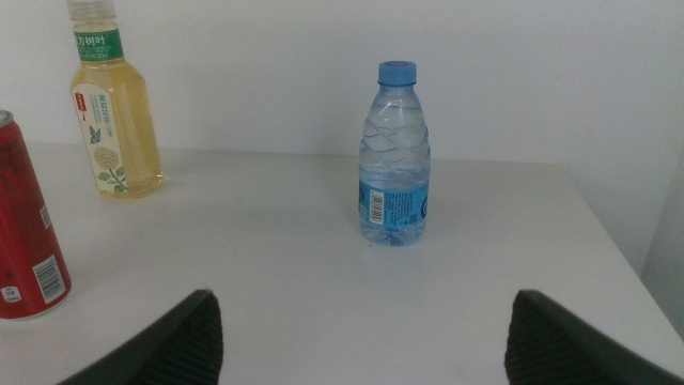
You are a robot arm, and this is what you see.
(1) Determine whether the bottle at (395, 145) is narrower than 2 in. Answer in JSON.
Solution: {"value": false}
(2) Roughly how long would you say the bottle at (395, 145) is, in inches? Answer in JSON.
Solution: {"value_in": 6.4}
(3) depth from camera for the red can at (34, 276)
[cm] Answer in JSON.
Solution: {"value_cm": 35.4}
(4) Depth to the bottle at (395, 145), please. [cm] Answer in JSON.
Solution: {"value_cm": 40.8}
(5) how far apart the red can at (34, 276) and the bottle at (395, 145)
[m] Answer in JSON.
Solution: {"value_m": 0.293}
